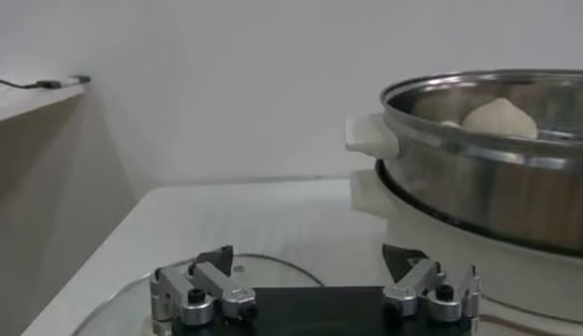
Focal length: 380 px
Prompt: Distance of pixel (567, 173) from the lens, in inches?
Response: About 8.5 in.

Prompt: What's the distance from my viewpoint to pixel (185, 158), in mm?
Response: About 731 mm.

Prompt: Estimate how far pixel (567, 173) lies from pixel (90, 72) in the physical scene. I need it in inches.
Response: About 28.6 in.

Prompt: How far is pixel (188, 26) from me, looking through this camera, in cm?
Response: About 64.0 cm.

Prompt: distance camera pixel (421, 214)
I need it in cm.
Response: About 29.6 cm.

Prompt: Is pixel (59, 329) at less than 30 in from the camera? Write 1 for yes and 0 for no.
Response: 1

